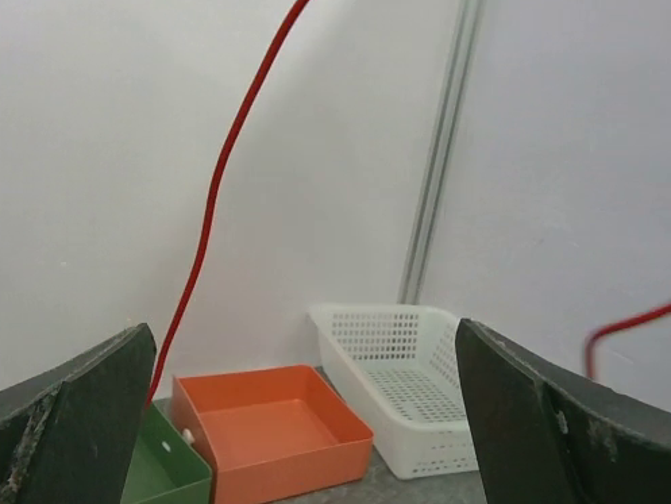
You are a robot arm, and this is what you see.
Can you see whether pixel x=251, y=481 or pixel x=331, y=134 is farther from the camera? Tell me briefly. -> Probably pixel x=331, y=134.
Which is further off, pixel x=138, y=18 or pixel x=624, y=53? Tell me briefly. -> The more distant is pixel x=624, y=53.
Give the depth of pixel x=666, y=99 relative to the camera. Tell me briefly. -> I'd say 66.1 cm.
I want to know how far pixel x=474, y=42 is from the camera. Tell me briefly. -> That's 87.7 cm.
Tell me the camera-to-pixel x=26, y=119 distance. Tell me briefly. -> About 54.7 cm.
